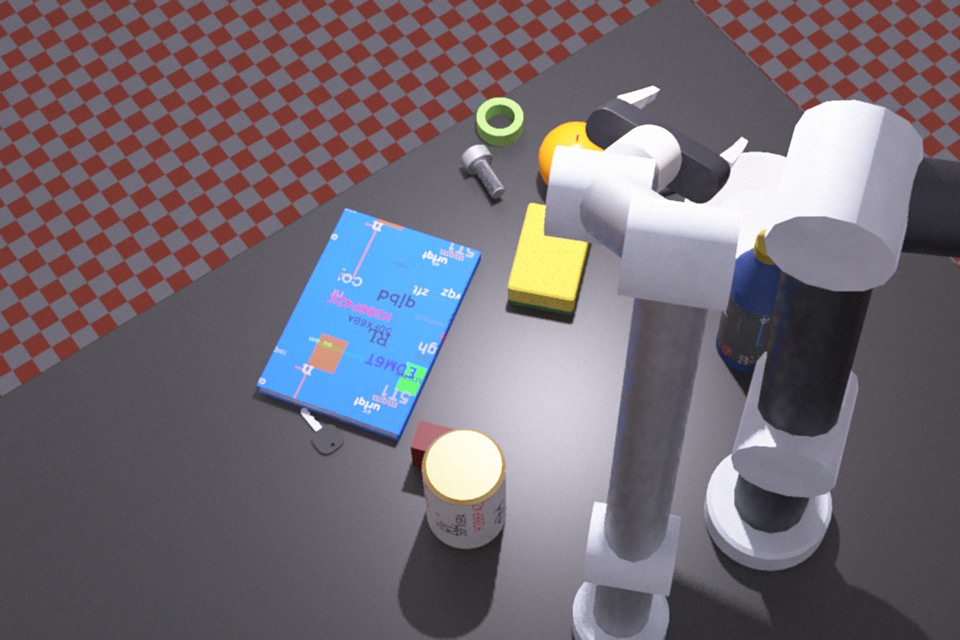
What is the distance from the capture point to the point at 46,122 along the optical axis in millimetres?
2821

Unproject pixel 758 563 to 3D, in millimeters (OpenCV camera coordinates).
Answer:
(253, 221, 1585)

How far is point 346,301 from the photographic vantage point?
5.669 ft

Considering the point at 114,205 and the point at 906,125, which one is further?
the point at 114,205

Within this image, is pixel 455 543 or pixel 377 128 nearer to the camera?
pixel 455 543

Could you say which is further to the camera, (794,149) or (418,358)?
(418,358)

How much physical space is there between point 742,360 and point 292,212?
3.939 feet

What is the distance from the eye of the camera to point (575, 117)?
1849 mm

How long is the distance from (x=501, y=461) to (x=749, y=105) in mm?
543

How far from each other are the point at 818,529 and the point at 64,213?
1.541 metres

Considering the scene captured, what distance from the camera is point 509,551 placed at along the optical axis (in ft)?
5.293

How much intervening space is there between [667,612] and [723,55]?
0.648 m

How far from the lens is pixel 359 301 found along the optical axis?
1728mm

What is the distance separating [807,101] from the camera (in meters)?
2.819

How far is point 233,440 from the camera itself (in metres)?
1.672

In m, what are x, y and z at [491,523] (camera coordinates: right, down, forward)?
(0.010, 0.184, 1.579)

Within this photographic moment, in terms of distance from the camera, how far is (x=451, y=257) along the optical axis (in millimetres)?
1751
